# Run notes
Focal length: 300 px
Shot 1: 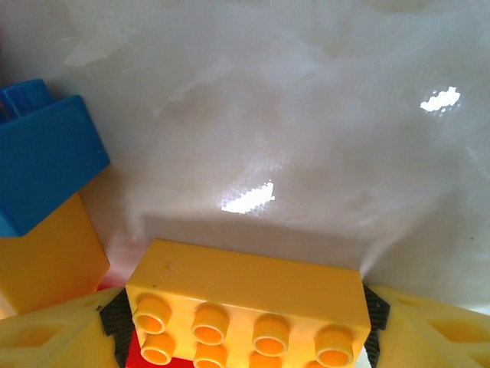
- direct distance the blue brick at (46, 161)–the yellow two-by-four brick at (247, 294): 56 millimetres
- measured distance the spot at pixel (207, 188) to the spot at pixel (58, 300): 55 millimetres
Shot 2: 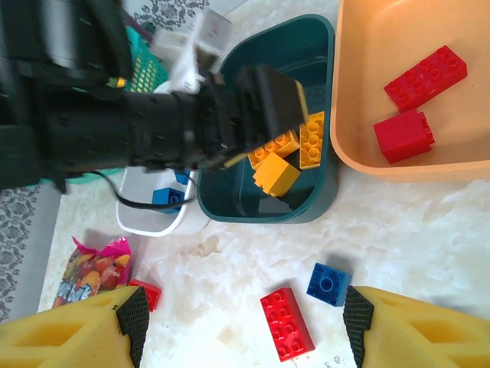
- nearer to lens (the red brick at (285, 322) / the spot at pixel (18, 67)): The spot at pixel (18, 67)
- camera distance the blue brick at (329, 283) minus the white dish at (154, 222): -185 millimetres
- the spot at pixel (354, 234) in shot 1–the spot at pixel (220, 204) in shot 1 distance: 38 millimetres
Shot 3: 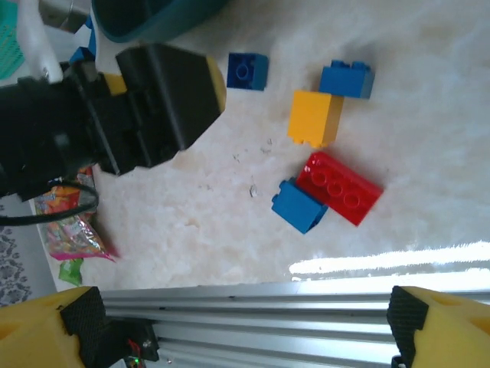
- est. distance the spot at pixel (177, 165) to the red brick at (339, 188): 216 millimetres
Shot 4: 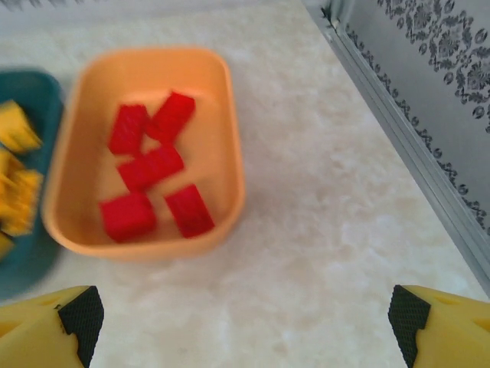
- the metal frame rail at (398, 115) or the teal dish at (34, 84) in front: The teal dish
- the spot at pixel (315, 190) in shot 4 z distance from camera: 336 millimetres
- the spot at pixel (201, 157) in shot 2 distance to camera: 238 millimetres
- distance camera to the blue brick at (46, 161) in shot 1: 63 millimetres
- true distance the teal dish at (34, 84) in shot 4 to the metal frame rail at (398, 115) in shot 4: 464 millimetres
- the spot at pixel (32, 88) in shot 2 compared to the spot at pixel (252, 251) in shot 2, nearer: The spot at pixel (32, 88) in shot 2
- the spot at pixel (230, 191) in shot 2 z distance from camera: 404 millimetres
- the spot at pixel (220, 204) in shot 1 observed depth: 85 millimetres
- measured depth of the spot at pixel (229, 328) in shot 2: 359 millimetres
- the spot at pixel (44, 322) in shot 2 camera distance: 68 millimetres
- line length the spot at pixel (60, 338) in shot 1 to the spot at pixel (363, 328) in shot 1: 69 millimetres
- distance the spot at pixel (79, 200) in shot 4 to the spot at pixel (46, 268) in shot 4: 68 millimetres
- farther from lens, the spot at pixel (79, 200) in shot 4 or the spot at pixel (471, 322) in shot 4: The spot at pixel (79, 200) in shot 4
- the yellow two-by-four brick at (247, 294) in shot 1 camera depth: 78 millimetres
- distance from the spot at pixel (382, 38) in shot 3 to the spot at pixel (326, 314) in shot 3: 257 millimetres
